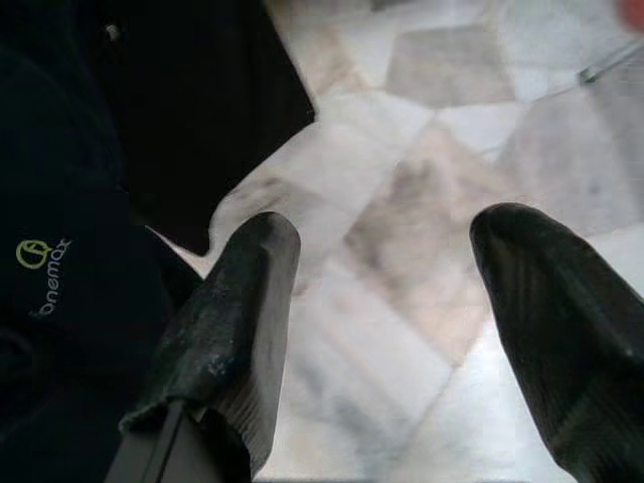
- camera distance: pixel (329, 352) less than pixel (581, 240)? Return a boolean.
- false
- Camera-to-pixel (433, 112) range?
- around 877 mm
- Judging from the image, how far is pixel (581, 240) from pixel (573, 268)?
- around 11 mm
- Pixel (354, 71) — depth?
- around 993 mm
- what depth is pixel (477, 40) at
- around 920 mm
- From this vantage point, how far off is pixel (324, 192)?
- around 869 mm
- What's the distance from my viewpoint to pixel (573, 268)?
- around 66 mm
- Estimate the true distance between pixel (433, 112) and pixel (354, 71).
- around 240 mm
